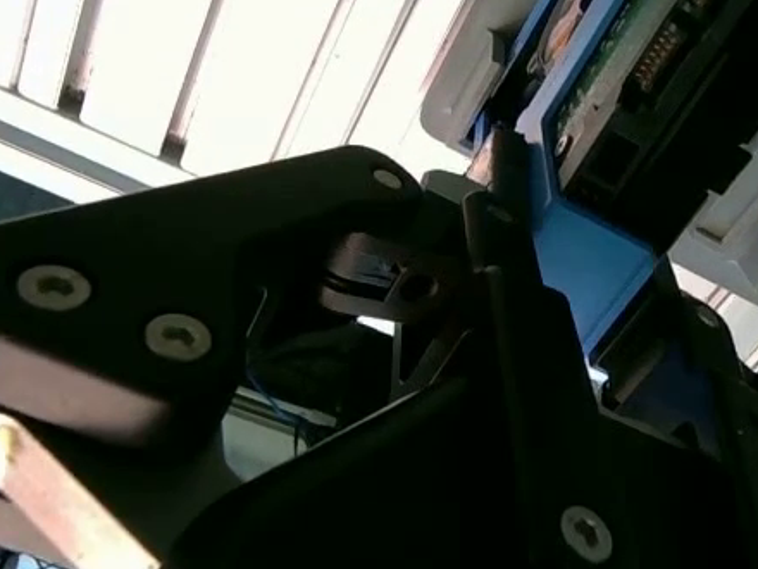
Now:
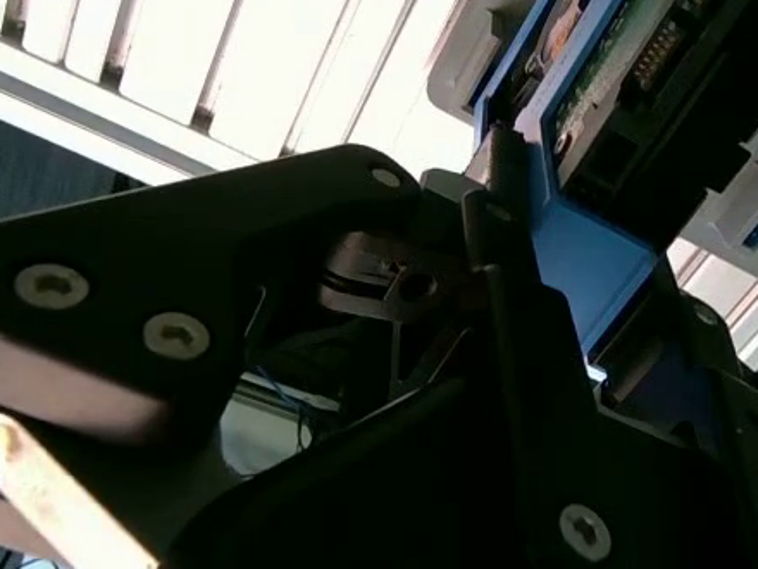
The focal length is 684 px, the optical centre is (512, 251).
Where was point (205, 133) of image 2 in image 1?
[177, 164]
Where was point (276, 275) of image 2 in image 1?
on the gripper
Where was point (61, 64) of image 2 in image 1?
[14, 89]
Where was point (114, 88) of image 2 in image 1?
[74, 115]
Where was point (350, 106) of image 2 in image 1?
[337, 133]
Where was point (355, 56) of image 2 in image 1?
[342, 79]
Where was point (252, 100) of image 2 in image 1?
[228, 128]
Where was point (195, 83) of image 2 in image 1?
[164, 110]
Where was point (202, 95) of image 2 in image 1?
[172, 122]
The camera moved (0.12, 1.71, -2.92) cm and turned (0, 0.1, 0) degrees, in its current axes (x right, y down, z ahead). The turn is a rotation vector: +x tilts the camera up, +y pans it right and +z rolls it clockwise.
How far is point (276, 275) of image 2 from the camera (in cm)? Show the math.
In image 1: it moves with the camera, so can't triangulate
Depth by eye ≈ 9.3 cm
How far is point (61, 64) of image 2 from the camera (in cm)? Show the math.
In image 1: (14, 89)
Lens distortion: too large to triangulate
Depth by eye ≈ 28.9 cm
